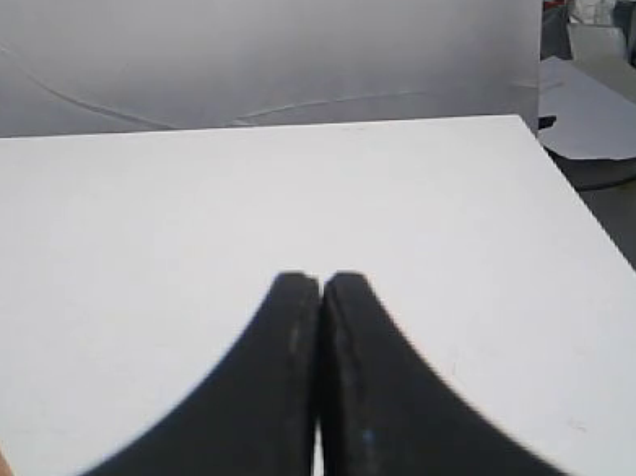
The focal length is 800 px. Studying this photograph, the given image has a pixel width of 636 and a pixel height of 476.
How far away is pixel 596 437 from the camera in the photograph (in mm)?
391

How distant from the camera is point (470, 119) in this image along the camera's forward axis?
718 millimetres

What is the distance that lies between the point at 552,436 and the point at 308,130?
385mm

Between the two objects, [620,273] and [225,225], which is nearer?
[620,273]

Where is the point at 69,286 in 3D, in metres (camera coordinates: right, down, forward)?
(-0.156, 0.030, 0.511)

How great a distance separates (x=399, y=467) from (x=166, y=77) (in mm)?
761

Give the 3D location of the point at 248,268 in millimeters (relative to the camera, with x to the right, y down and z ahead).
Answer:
(-45, 20, 521)

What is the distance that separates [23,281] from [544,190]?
371 millimetres

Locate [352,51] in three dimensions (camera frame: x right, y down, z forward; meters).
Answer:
(0.034, -0.186, 0.786)

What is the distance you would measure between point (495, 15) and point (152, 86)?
0.348 metres

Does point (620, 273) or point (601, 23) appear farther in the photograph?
point (601, 23)

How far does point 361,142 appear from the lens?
68.4 cm

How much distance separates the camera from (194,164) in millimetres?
656

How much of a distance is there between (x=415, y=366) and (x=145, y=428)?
1.109ft

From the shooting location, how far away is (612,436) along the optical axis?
0.392 m

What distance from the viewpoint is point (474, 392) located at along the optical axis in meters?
0.419

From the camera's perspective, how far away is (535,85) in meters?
0.807

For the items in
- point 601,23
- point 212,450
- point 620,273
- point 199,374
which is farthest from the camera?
point 601,23

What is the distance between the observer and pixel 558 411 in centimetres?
40.6

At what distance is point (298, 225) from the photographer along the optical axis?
0.567 m

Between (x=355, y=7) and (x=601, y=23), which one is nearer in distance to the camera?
(x=355, y=7)

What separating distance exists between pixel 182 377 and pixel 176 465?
37.6cm

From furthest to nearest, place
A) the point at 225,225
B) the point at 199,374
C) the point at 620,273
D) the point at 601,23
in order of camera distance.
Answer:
the point at 601,23 > the point at 225,225 > the point at 620,273 > the point at 199,374
